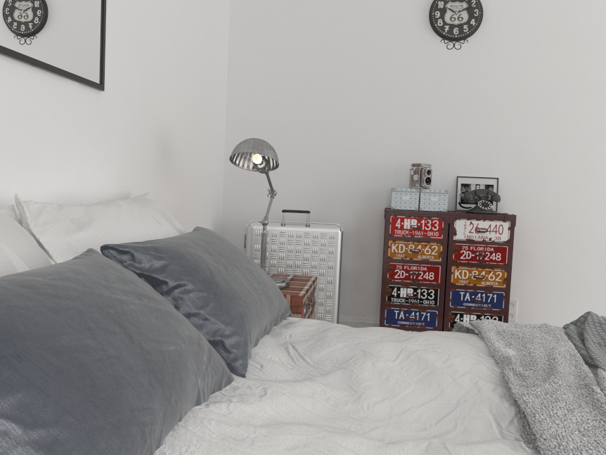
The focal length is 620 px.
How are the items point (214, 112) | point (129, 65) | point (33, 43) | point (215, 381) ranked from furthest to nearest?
1. point (214, 112)
2. point (129, 65)
3. point (33, 43)
4. point (215, 381)

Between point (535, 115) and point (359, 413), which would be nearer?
point (359, 413)

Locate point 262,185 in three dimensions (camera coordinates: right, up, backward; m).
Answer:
(-0.27, 0.28, -4.11)

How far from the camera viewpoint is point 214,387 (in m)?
1.36

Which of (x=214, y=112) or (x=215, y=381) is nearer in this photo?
(x=215, y=381)

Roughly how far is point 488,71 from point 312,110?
112 cm

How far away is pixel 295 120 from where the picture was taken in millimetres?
4062

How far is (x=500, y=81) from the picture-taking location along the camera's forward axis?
390 centimetres

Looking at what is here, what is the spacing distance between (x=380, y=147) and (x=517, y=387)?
8.57 feet

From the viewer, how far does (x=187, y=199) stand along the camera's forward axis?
3.37m

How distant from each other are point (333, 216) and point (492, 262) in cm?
103

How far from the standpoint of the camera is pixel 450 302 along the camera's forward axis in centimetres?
373

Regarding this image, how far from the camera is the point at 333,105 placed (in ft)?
13.2

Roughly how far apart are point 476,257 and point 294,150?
52.2 inches

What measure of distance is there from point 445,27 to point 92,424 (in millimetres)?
3597

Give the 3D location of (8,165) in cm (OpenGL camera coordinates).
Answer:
(-82, 17, -172)

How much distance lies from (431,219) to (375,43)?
118 centimetres

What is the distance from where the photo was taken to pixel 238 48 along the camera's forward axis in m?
4.08

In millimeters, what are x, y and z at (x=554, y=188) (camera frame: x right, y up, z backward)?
(1555, 244, -3897)

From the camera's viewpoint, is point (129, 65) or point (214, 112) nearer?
point (129, 65)

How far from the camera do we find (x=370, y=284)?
13.3 ft

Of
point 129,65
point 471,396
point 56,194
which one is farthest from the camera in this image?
point 129,65

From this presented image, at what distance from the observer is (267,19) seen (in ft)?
13.3
